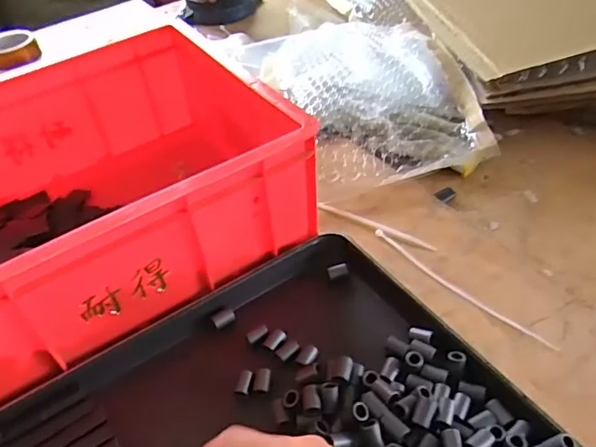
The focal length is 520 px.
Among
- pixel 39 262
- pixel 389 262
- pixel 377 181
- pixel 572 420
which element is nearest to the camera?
pixel 39 262

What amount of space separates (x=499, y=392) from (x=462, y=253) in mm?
152

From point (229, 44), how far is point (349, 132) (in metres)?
0.357

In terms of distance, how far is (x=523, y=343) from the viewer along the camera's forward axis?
44.1 cm

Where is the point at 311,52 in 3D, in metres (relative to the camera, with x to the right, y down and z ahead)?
(0.019, -0.233, 0.712)

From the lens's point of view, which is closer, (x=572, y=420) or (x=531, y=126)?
(x=572, y=420)

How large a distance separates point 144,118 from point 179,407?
37.1 centimetres

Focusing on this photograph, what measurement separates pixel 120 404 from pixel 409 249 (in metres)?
0.297

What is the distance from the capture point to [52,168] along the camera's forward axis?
61.7cm

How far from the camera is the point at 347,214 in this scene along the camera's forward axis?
0.560 metres

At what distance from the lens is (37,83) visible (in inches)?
21.77

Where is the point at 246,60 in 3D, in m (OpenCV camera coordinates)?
(-0.077, -0.243, 0.779)

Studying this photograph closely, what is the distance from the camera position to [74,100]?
1.914 ft

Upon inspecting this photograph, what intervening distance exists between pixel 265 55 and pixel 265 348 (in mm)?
457

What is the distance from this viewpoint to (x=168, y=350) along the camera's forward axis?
1.441 feet

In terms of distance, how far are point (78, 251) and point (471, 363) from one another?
1.018 ft

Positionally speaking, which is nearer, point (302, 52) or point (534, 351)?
point (534, 351)

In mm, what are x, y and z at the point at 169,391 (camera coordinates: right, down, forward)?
(-101, 133, 412)

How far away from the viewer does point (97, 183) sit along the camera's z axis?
2.150 feet

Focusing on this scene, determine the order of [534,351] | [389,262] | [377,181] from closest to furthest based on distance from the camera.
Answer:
[534,351] < [389,262] < [377,181]

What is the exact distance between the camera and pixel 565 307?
45.5 centimetres

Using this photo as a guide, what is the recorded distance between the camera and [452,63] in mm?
659

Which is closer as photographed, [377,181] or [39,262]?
[39,262]
